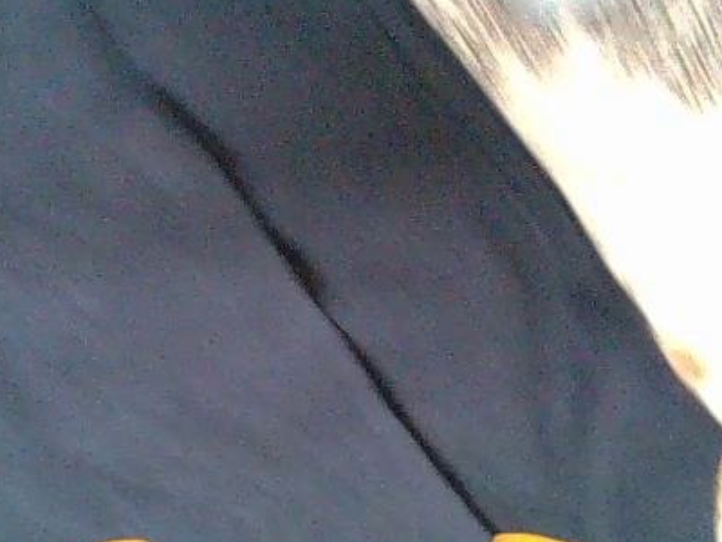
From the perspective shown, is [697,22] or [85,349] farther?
[85,349]

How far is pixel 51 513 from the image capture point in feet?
0.61

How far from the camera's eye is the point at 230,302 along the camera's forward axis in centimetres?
17.8

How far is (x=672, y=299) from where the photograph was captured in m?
0.16

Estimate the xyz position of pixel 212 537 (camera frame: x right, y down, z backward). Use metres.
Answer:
(-0.039, 0.070, -0.180)

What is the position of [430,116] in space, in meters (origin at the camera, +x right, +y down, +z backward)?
(0.016, -0.036, -0.169)

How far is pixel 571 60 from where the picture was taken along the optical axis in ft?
0.54

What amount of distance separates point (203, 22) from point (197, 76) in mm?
13

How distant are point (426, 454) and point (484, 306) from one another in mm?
39

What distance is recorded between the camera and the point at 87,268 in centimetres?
18.4

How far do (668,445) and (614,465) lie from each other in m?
0.01

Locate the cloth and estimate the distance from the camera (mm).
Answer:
[183,320], 180 mm

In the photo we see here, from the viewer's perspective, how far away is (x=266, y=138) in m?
0.17

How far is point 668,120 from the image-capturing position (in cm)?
16.2

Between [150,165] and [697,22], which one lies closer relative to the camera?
[697,22]

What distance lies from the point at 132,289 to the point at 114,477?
5.1cm

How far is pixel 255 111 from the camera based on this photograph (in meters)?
0.18
